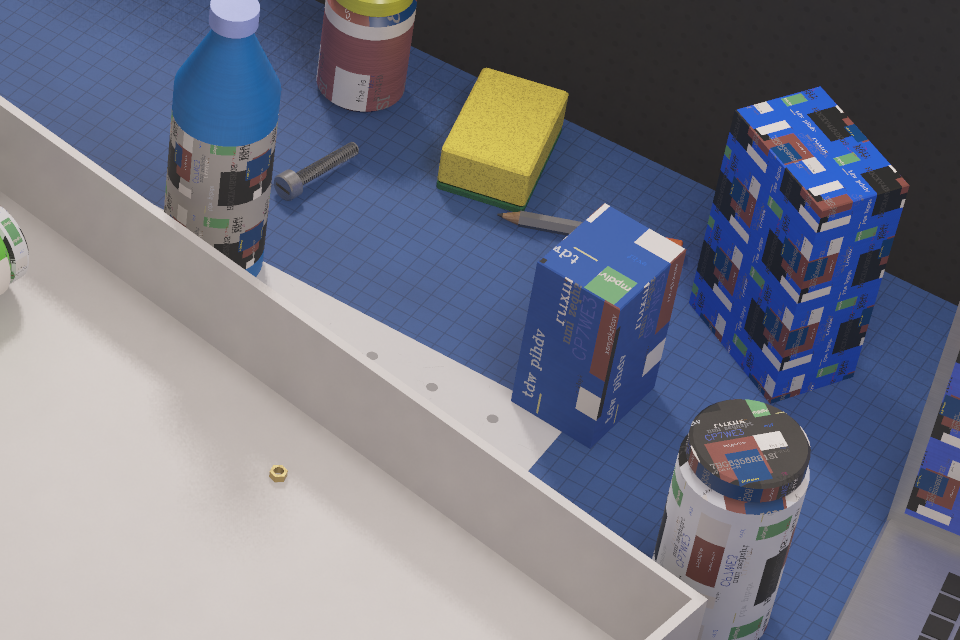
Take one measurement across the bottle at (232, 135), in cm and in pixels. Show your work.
Physical span ≈ 6.5 cm
Opposite edges: (170, 129), (275, 140)
Apparent span = √((275 − 170)² + (140 − 129)²) = 106 px
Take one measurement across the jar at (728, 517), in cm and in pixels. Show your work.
Physical span ≈ 11.7 cm
Opposite edges: (706, 597), (762, 402)
Apparent span = √((762 − 706)² + (597 − 402)²) = 203 px
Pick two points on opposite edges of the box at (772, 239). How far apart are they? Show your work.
Physical span ≈ 12.1 cm
Opposite edges: (707, 224), (885, 266)
Apparent span = √((885 − 707)² + (266 − 224)²) = 183 px
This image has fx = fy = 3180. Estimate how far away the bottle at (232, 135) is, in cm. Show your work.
Depth = focal length × physical span / apparent span = 3180 × 6.5 / 106 = 195.0 cm
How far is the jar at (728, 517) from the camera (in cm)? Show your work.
Depth = focal length × physical span / apparent span = 3180 × 11.7 / 203 = 183.3 cm
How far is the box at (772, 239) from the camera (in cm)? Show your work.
Depth = focal length × physical span / apparent span = 3180 × 12.1 / 183 = 210.3 cm
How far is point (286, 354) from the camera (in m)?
1.94
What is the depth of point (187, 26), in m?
2.21
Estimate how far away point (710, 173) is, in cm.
228.7
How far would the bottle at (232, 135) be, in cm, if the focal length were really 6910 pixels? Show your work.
Depth = focal length × physical span / apparent span = 6910 × 6.5 / 106 = 423.7 cm
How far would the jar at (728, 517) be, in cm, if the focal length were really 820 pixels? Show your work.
Depth = focal length × physical span / apparent span = 820 × 11.7 / 203 = 47.3 cm
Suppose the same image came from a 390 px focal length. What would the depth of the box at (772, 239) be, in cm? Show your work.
Depth = focal length × physical span / apparent span = 390 × 12.1 / 183 = 25.8 cm
